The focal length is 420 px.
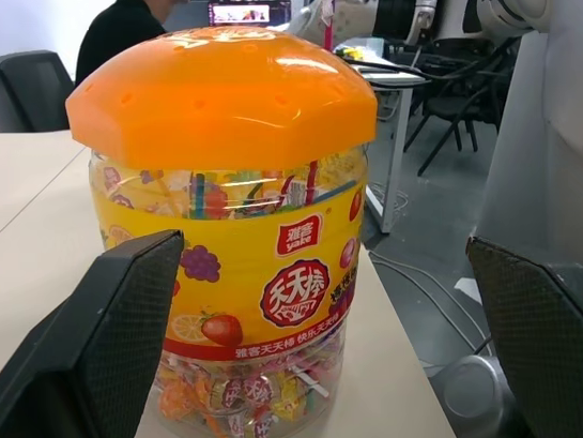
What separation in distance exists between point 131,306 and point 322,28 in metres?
0.432

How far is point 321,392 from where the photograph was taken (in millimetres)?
244

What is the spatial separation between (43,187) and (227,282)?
0.494 meters

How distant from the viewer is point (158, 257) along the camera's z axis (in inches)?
3.39

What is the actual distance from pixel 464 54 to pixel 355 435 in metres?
0.369

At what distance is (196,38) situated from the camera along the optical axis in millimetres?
180

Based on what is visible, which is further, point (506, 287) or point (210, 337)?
point (210, 337)

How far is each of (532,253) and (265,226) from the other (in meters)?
0.099

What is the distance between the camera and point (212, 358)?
201 millimetres

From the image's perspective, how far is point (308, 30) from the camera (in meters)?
0.451

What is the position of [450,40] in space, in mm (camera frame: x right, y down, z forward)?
(157, -177, 414)

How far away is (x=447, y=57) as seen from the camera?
442 millimetres

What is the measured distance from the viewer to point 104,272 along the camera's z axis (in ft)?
0.232

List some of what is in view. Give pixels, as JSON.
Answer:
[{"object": "seated person", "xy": [139, 15]}]

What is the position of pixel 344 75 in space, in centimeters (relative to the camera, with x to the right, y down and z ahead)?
(2.1, -5.7, 16.9)

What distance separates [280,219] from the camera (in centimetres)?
16.2

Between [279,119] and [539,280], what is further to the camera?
[279,119]

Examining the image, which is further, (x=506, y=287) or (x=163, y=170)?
(x=163, y=170)
